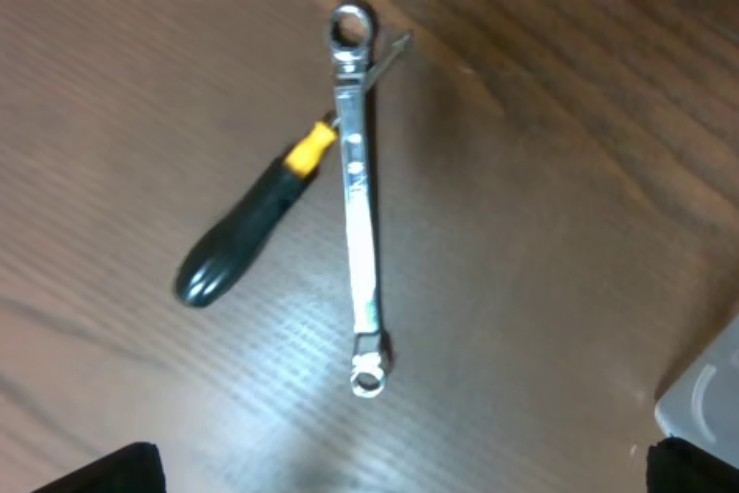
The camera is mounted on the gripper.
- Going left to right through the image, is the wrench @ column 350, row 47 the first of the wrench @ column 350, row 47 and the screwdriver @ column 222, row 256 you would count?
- no
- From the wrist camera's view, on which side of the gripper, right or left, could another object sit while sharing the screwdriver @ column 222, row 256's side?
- left
